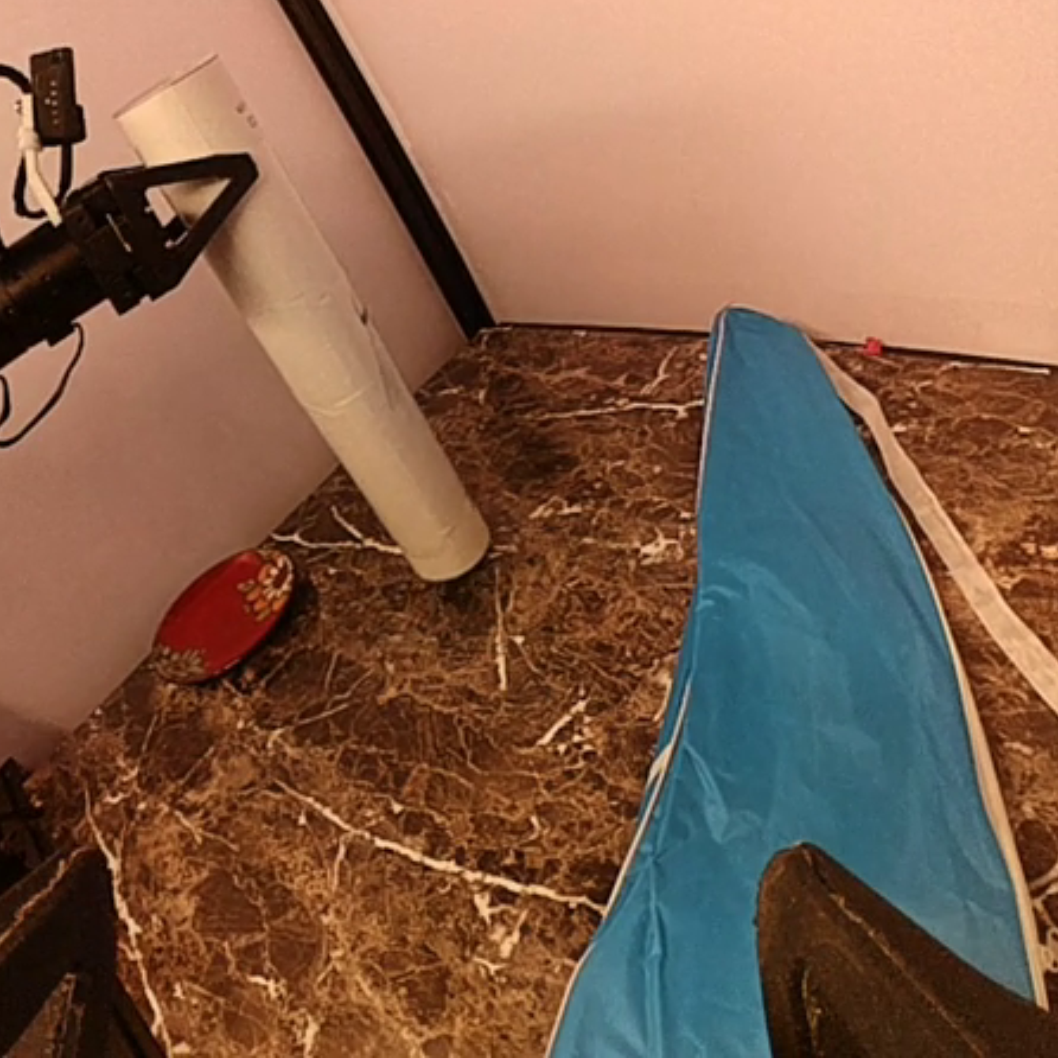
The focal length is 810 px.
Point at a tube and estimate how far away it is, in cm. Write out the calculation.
Location: (326, 323)
Endpoints: (268, 357), (360, 297)
Size in the image = √((360 − 268)² + (357 − 297)²) = 110 px
True size ≈ 6.8 cm
Depth = focal length × true size / size in the image = 810 × 6.8 / 110 = 50.1 cm
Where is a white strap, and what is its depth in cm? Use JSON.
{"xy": [1025, 632], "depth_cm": 34.9}
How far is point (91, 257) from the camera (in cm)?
37.1
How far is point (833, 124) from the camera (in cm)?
50.3
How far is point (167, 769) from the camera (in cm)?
59.8
